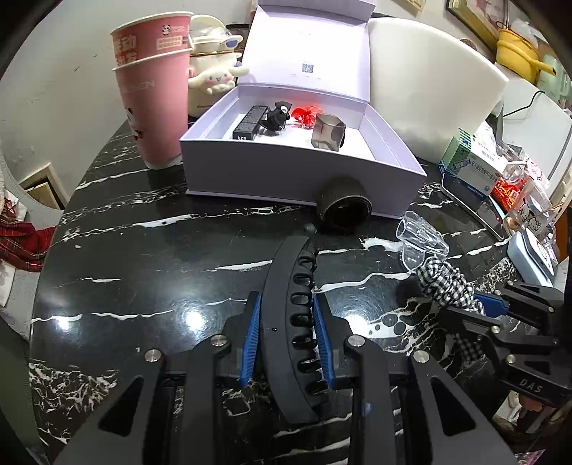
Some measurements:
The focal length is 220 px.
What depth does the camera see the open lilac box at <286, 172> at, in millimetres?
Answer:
176mm.
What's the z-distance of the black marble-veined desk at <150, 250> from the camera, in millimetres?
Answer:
153mm.
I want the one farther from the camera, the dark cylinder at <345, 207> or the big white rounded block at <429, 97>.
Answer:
The big white rounded block.
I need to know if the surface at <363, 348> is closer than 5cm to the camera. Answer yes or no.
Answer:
No.
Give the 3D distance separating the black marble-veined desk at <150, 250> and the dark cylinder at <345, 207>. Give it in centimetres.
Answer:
16.1cm.
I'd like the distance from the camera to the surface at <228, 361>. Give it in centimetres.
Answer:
7.2cm.
